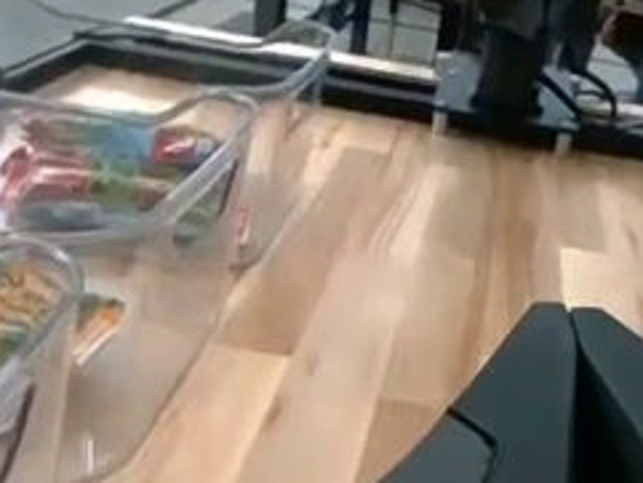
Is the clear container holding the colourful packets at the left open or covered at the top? The container is open at the top.
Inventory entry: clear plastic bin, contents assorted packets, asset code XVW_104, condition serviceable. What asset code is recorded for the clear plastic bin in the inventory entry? The recorded asset code is XVW_104.
Depth check: is point 292,342 in front of the table at pixel 417,249 from the camera's point of view? (yes/no) yes
Depth to point 38,361, please. Roughly 10.5 in.
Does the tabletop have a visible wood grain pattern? Yes, it does.
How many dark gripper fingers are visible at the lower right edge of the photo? Two fingers
Looking at this photo, is point 358,230 or point 241,470 farther from where the picture was taken? Point 358,230, I'd say.
